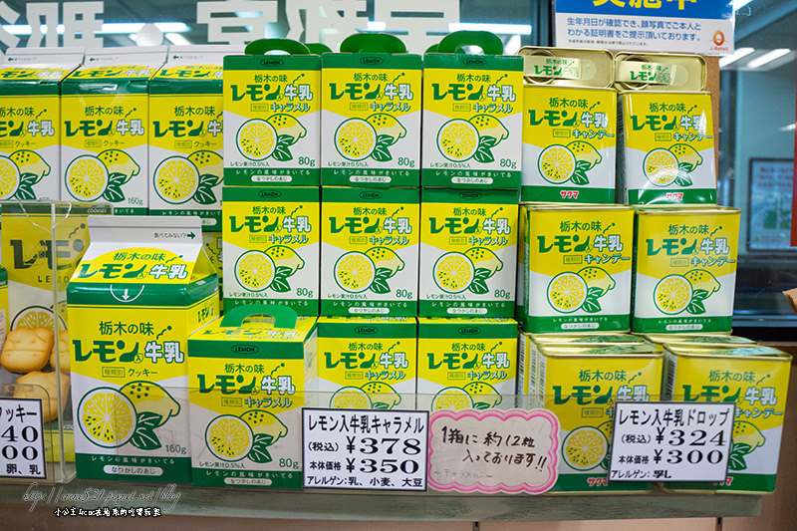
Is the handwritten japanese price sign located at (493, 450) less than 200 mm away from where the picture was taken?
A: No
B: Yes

A

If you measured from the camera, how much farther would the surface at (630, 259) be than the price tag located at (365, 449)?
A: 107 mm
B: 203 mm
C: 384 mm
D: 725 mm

A

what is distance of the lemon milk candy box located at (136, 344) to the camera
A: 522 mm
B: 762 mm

A

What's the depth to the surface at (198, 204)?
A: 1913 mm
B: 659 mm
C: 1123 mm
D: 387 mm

B

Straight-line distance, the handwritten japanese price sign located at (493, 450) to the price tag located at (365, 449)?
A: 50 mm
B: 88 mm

B

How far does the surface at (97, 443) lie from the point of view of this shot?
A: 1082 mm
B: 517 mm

B

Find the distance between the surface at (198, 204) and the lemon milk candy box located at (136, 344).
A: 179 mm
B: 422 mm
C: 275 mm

A

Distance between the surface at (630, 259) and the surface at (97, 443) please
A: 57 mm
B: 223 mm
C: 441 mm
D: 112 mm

C

